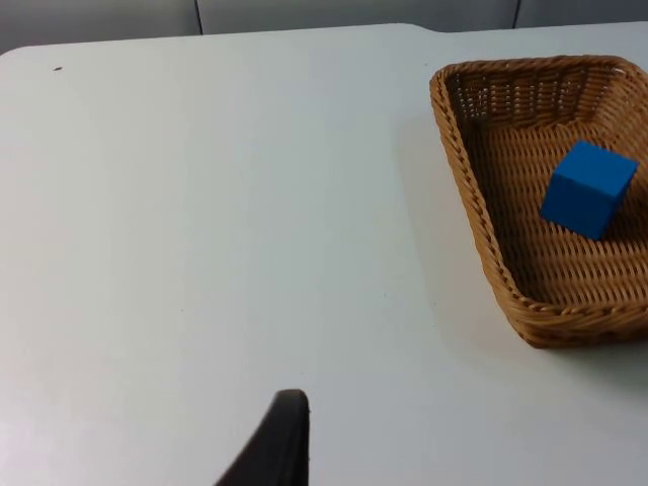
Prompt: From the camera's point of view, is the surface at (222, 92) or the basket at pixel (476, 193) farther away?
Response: The surface at (222, 92).

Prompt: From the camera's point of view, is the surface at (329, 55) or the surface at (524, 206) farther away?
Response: The surface at (329, 55).

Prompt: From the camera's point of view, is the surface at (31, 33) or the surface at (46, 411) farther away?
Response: The surface at (31, 33).

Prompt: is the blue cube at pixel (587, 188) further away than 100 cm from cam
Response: No.

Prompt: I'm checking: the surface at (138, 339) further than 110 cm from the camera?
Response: No.

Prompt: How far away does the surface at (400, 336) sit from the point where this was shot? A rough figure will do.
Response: Around 48 cm.

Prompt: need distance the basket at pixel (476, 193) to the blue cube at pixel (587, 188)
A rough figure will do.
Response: Around 9 cm.

